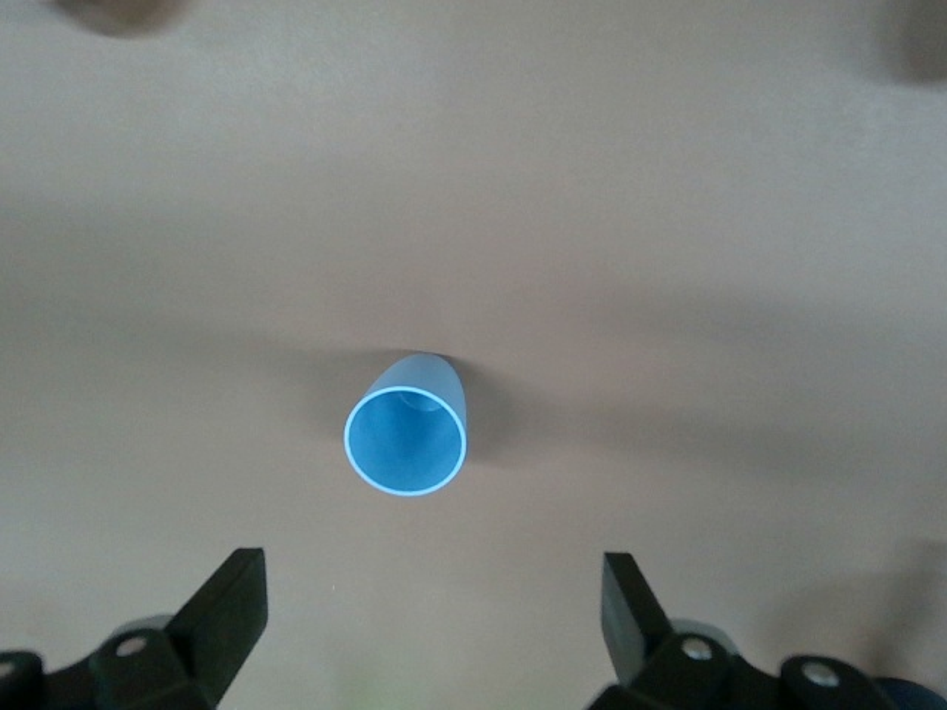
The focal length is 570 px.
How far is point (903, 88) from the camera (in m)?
0.37
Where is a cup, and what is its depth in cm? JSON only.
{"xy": [406, 429], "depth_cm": 44.7}
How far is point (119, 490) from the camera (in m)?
0.52
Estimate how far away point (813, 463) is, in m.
0.46
